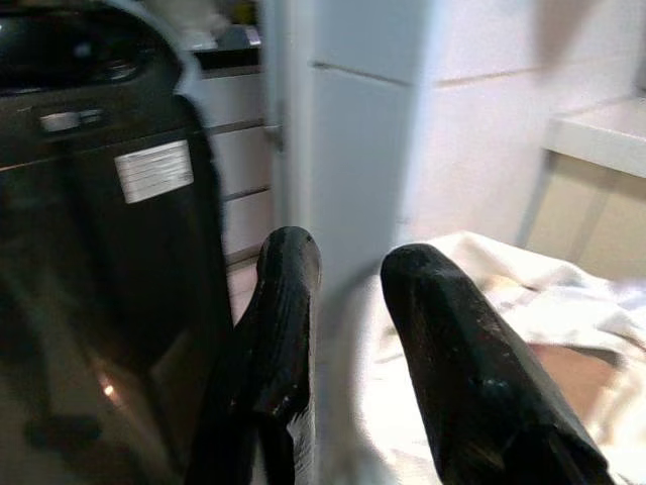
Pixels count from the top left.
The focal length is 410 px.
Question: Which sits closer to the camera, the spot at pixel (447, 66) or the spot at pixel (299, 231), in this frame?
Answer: the spot at pixel (299, 231)

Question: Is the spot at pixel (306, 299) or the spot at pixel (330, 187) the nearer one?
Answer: the spot at pixel (306, 299)

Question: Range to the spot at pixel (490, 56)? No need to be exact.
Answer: 0.28 m

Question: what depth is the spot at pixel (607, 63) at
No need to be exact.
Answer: 0.39 m

